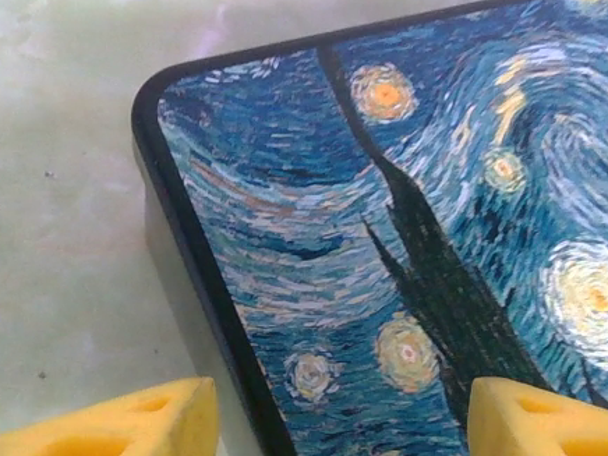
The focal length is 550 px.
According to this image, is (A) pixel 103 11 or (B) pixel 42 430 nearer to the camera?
(B) pixel 42 430

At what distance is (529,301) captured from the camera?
0.13 metres

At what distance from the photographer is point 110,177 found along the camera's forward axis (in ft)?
0.65

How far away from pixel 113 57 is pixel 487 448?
0.19 m

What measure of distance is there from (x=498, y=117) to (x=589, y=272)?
0.05 metres

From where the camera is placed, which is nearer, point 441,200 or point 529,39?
point 441,200

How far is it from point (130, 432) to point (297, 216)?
0.06 metres

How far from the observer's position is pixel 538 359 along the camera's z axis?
12.2 cm

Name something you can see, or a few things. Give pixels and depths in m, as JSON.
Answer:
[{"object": "tabletop", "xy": [31, 74], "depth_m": 0.203}]

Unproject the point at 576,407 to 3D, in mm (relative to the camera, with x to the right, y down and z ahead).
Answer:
(39, 26, 77)

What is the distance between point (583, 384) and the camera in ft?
0.40

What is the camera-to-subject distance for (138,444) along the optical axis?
0.07 m

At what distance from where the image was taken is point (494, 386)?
0.277ft

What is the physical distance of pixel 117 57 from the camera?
214 millimetres

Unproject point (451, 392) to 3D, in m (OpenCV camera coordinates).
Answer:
(0.031, 0.034, 0.115)

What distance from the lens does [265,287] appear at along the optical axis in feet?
0.37

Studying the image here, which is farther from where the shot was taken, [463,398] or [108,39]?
[108,39]
